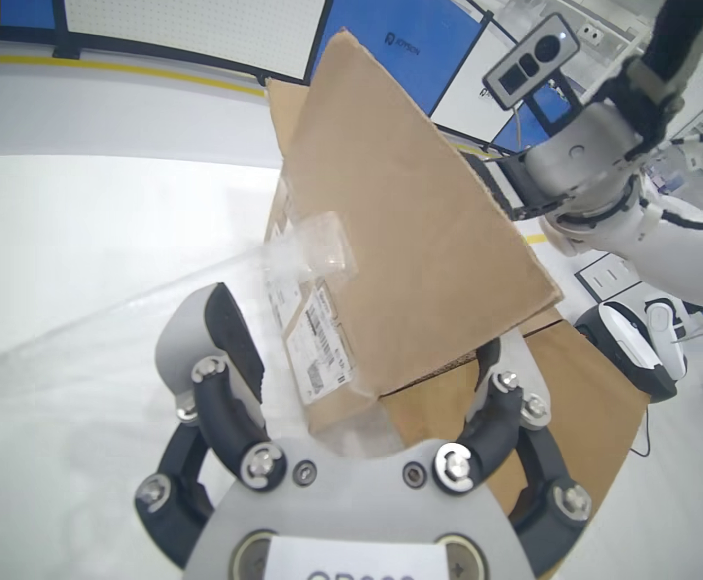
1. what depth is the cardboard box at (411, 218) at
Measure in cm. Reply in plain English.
Somewhere near 12.3cm.
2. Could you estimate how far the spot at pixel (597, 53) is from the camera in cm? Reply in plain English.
About 362.4cm from the camera.
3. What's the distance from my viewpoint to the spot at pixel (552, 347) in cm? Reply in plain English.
The spot at pixel (552, 347) sits about 26.4cm away.
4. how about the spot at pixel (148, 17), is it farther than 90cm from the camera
yes
